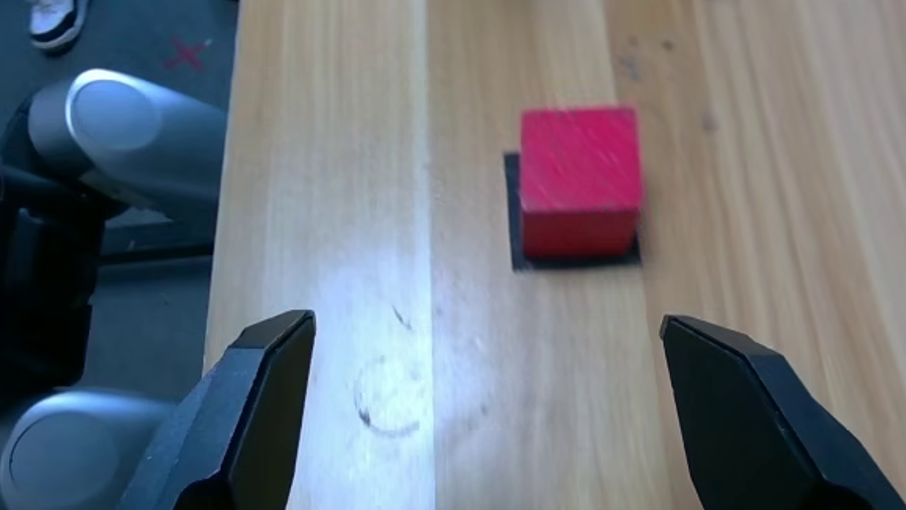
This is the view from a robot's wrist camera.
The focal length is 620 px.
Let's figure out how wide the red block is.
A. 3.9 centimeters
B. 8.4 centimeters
A. 3.9 centimeters
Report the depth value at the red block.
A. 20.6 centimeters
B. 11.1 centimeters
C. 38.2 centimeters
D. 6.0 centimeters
A. 20.6 centimeters
